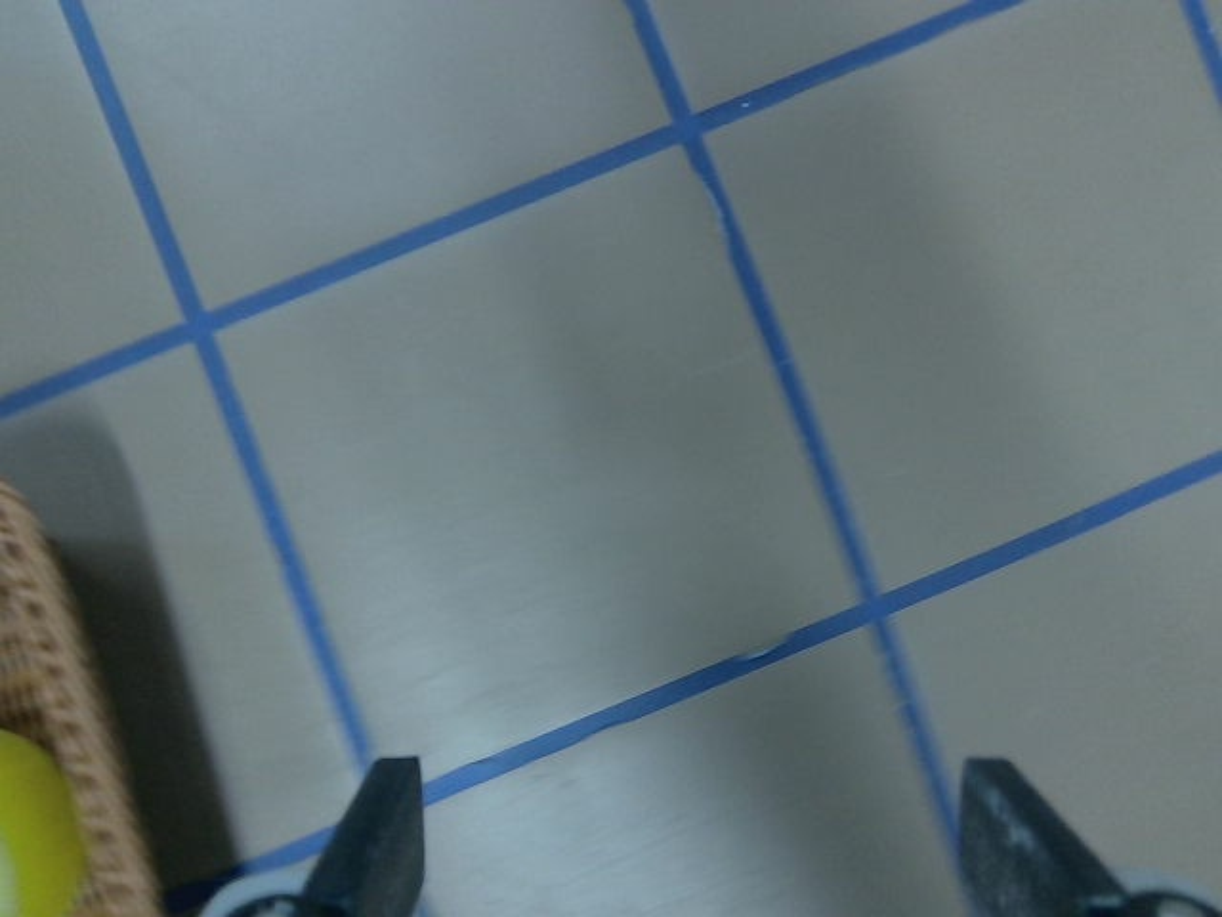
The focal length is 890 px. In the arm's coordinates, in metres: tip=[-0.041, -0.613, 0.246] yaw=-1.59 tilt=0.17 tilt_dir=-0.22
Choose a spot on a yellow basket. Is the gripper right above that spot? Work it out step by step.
Yellow basket: at (52, 702)
Spot straight below the gripper: (631, 612)
Offset right in the image ≈ -0.234 m
Offset up in the image ≈ -0.023 m
Image right, in the arm's axes = (cos(yaw), sin(yaw)) = (cos(-1.59), sin(-1.59)) = (-0.019, -1.000)
Image up, in the arm's axes = (-sin(yaw), cos(yaw)) = (1.000, -0.019)
Move = offset right × image right + offset up × image up = -0.234 × (-0.019, -1.000) + (-0.023) × (1.000, -0.019) = (-0.019, 0.234) m
Target = tip + move = (-0.041, -0.613) + (-0.019, 0.234) = (-0.060, -0.379) m
Distance to move = √((-0.019)² + 0.234²) = 0.235 m
Lined up (within 0.02 m)? 0.235 ≥ 0.02, so no
